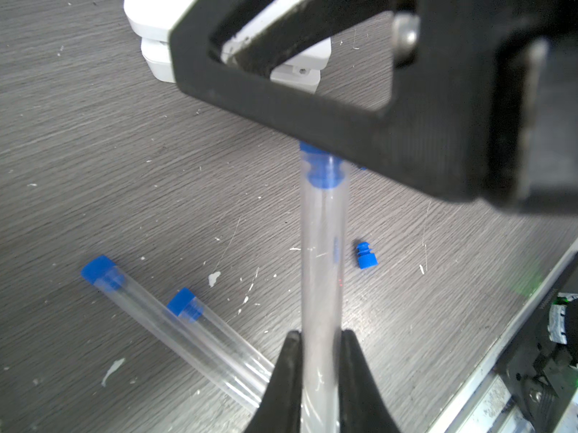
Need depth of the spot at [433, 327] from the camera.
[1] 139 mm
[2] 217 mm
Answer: 2
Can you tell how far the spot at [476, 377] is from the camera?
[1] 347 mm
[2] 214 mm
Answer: 2
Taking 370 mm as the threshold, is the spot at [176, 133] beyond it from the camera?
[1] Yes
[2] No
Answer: 2
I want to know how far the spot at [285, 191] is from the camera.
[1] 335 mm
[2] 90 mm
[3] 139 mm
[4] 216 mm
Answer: 4
